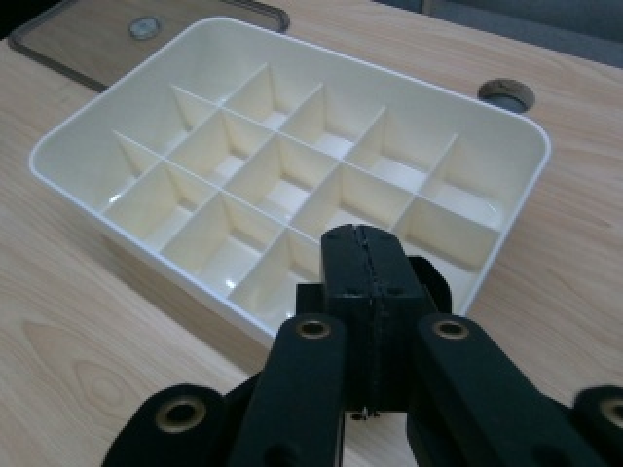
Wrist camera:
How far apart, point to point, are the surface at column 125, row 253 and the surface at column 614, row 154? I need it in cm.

Close to 39.4 cm.

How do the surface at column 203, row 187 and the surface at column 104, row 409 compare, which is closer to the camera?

the surface at column 104, row 409

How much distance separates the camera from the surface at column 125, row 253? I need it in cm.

It's about 32.7 cm away.

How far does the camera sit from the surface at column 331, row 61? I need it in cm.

About 31.8 cm.

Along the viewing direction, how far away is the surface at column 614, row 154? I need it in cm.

Around 33.2 cm.

